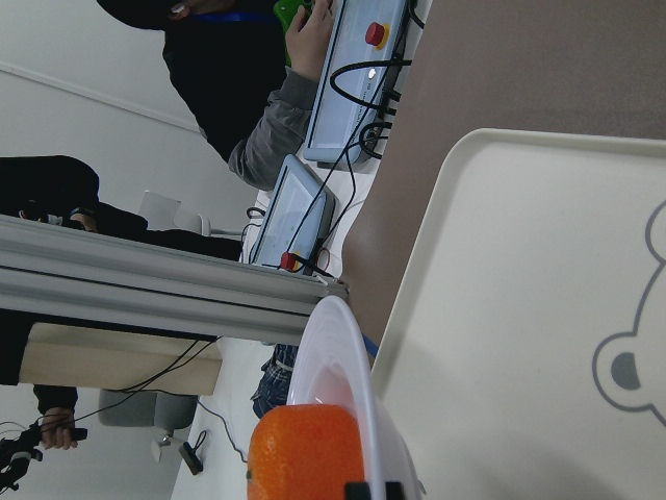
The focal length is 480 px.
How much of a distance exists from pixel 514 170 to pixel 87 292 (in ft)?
1.04

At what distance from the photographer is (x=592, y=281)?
24.8 cm

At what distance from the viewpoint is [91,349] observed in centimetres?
101.6

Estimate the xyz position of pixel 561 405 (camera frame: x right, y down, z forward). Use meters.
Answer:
(0.117, 0.081, 0.248)

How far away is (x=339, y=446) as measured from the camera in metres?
0.17

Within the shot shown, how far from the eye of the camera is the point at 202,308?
15.96 inches

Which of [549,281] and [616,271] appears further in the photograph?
[549,281]

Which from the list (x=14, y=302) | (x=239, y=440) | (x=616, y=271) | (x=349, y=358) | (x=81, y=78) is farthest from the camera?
(x=81, y=78)

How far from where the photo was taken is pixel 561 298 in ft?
0.86

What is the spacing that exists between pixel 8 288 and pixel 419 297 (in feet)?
0.98

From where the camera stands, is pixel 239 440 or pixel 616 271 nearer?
pixel 616 271

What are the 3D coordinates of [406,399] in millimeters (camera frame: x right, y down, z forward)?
(53, 111, 355)

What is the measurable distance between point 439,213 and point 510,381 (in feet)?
0.44

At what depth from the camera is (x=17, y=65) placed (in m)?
1.85

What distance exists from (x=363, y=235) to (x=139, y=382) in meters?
0.84

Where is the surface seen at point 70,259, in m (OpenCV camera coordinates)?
(-0.196, 0.008, 0.357)

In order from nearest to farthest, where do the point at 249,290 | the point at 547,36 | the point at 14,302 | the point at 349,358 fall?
1. the point at 349,358
2. the point at 547,36
3. the point at 14,302
4. the point at 249,290

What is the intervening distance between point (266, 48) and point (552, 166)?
84.0cm

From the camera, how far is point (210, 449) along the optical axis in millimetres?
1072

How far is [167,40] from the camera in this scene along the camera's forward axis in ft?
3.20

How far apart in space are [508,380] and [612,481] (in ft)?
0.24

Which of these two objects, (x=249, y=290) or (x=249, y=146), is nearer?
(x=249, y=290)

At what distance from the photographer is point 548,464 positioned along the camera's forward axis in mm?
248
